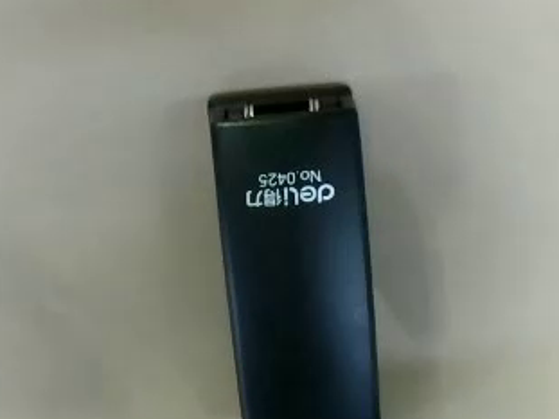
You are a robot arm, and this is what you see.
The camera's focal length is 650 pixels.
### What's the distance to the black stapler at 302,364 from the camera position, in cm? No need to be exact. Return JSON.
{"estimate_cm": 12}

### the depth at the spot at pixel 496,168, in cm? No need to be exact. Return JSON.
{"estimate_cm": 16}

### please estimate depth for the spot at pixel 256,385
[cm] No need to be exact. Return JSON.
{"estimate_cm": 12}

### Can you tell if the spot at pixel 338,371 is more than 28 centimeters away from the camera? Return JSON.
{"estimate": false}

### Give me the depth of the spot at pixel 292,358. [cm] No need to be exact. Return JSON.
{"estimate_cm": 12}

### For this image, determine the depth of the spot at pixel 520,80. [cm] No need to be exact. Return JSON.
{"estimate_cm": 15}

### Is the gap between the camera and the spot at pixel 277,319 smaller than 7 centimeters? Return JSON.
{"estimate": false}

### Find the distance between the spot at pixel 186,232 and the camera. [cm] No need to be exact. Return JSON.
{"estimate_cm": 16}

